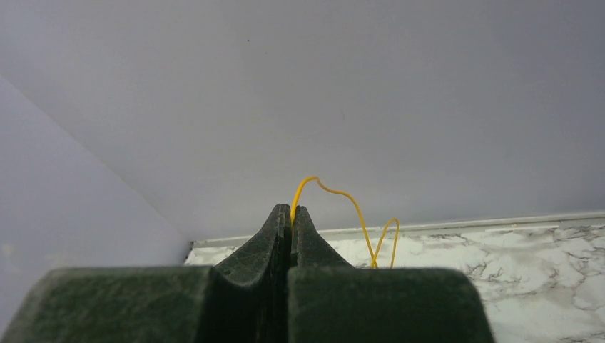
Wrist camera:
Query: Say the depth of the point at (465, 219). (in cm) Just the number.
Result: 65.6
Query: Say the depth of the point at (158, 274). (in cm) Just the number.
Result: 3.3
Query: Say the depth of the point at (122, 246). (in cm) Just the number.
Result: 81.4
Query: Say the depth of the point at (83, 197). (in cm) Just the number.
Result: 74.8
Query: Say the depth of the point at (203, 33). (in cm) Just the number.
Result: 48.9
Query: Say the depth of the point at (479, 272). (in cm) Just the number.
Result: 56.6
